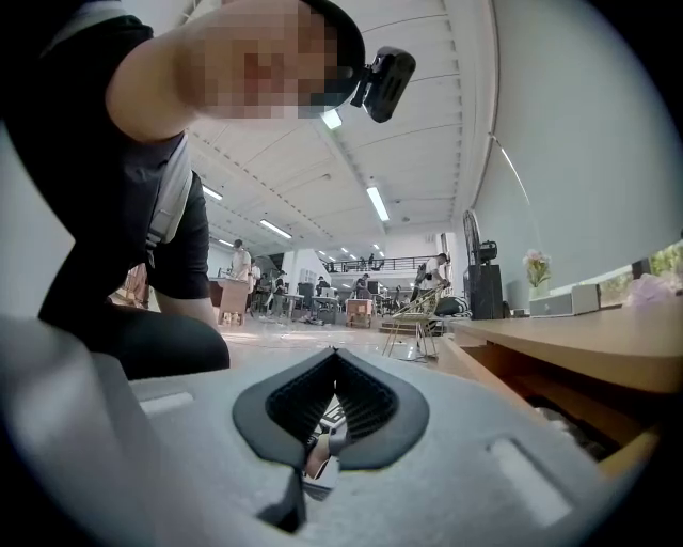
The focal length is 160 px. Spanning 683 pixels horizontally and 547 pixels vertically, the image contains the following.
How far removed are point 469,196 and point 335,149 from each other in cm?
238.9

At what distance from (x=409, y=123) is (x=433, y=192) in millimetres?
1629

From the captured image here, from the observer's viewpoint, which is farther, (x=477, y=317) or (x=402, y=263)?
(x=402, y=263)

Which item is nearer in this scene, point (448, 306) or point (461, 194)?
point (448, 306)

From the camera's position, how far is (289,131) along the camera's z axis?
1858 millimetres

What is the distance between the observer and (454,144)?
1.858 metres

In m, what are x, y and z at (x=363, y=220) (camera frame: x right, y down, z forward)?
(0.553, -1.196, 3.852)

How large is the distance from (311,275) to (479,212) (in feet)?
12.143

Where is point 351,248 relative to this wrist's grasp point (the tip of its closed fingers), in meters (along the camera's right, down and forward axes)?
(0.298, -0.620, 4.173)

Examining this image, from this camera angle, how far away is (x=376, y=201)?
3.251 metres

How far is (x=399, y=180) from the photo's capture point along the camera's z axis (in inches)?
107.12

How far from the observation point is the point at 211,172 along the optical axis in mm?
2328

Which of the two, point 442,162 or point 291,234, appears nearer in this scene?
point 442,162

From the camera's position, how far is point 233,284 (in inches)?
85.64

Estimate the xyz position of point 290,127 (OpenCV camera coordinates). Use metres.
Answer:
(-0.695, -1.985, 1.801)

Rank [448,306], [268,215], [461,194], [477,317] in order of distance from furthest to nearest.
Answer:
1. [268,215]
2. [461,194]
3. [448,306]
4. [477,317]

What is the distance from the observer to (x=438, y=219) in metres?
3.739

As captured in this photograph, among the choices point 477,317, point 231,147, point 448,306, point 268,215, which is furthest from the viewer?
point 268,215

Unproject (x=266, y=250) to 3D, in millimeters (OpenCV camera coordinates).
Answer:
(-2132, -553, 4428)

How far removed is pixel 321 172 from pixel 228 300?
100.34 inches

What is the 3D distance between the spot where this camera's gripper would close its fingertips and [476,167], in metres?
3.025

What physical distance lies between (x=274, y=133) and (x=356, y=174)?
4.950 ft

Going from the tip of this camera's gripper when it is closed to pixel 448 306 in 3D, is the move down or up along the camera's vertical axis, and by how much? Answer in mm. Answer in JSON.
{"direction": "down", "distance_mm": 328}

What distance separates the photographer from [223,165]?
220.8 cm

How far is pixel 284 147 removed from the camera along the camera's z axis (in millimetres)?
2076

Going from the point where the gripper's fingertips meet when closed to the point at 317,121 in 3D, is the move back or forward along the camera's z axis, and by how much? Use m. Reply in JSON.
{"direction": "forward", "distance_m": 1.570}

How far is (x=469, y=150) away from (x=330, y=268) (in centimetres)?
377.4
